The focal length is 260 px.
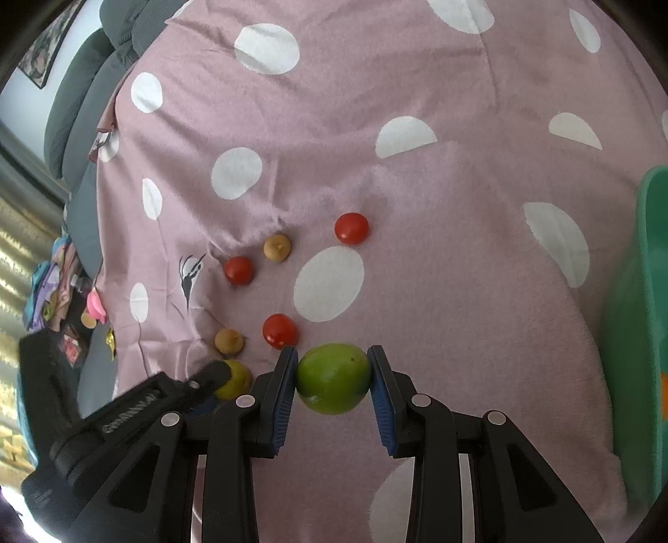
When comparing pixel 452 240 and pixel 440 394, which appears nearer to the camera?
pixel 440 394

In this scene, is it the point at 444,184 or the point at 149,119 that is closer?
the point at 444,184

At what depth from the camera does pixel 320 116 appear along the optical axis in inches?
9.21

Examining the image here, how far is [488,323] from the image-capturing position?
13.6cm

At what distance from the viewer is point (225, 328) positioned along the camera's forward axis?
0.226 m

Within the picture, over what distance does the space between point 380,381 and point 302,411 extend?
0.351ft

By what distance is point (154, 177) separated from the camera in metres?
0.278

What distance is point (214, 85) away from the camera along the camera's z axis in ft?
0.669

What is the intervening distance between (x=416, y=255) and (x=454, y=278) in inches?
1.42

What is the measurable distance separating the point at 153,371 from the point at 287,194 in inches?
12.61

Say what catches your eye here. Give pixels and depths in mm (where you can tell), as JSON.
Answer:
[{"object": "green fruit", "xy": [334, 378], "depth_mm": 96}, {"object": "pink dotted cloth", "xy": [418, 209], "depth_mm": 198}, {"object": "green bowl", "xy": [639, 334]}]

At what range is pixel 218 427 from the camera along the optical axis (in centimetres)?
6.2

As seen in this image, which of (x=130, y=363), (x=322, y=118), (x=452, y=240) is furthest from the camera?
(x=130, y=363)

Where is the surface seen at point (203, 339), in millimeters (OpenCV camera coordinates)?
(-124, 53, 222)

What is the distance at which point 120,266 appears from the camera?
363 millimetres

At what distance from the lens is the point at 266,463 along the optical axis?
16.1cm

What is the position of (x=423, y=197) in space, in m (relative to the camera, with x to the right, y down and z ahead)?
(0.076, -0.072, 0.195)

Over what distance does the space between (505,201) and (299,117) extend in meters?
0.222
